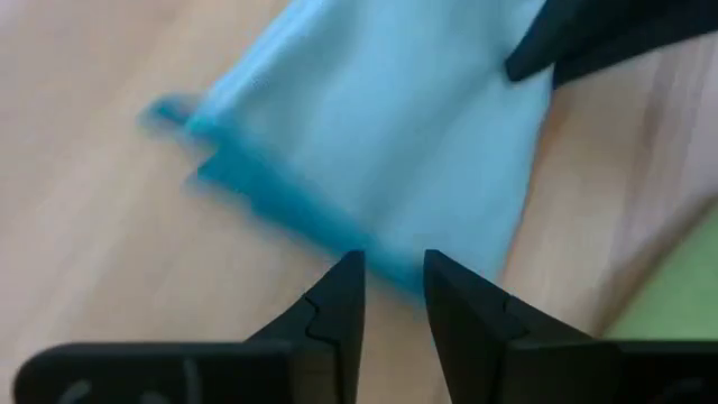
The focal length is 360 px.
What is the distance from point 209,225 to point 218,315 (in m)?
0.03

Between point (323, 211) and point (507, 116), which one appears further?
point (507, 116)

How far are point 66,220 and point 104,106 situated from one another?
1.56 inches

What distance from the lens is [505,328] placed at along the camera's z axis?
0.06m

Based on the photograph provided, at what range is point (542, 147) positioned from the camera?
147 mm

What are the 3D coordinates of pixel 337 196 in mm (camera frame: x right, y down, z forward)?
(-8, -3, 123)

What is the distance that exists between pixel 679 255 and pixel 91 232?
0.20 metres

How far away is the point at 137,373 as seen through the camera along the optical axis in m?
0.04

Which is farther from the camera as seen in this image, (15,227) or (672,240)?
(672,240)

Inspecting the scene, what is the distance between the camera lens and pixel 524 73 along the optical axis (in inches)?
5.49

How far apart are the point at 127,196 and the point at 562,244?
0.509 feet

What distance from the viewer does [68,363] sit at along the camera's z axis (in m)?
0.04

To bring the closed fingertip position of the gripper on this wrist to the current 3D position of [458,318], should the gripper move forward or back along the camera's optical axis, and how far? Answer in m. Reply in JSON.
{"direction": "back", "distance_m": 0.033}

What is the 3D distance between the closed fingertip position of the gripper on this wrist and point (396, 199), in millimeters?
27

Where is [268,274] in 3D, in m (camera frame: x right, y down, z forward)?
(-0.030, 0.022, 0.117)

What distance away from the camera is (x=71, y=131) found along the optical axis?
11.7 centimetres

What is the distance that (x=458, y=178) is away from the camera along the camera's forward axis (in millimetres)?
132

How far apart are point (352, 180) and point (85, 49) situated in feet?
0.34

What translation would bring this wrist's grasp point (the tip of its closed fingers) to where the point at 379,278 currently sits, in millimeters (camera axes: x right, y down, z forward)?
(-4, 6, 14)

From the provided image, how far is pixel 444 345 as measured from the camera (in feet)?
0.28

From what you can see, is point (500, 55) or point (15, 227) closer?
point (15, 227)

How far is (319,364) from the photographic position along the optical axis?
46mm

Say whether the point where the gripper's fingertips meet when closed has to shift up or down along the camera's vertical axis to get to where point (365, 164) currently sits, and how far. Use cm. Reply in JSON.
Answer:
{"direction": "up", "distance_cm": 3.3}

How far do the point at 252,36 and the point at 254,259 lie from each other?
8.4 cm

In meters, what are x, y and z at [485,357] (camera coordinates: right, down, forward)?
(0.022, 0.027, 0.065)
